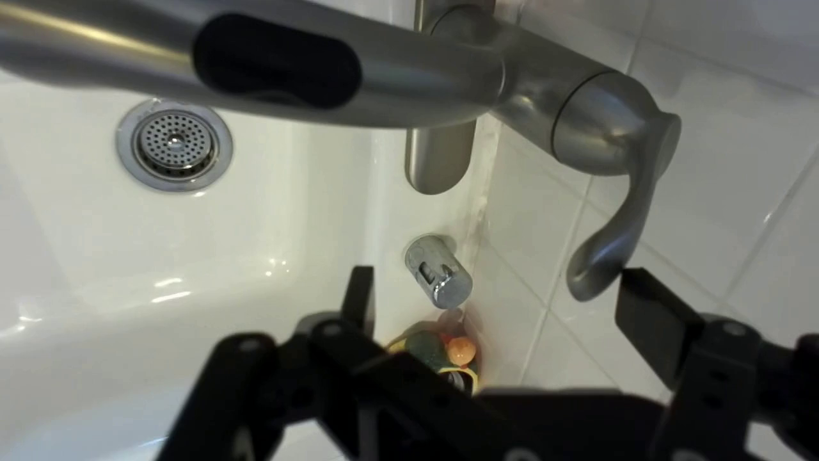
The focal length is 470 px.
<question>Which object has the greater depth, the chrome cap or the handle?</question>
<answer>chrome cap</answer>
<question>Looking at the picture, what's the actual width of the chrome cap in centimetres? Roughly is fine.</question>
<answer>4</answer>
<question>Camera-to-faucet range in centimetres? Roughly is fine.</question>
<answer>15</answer>
<question>Quick question, how long is the chrome cap in centimetres? Roughly is fine.</question>
<answer>8</answer>
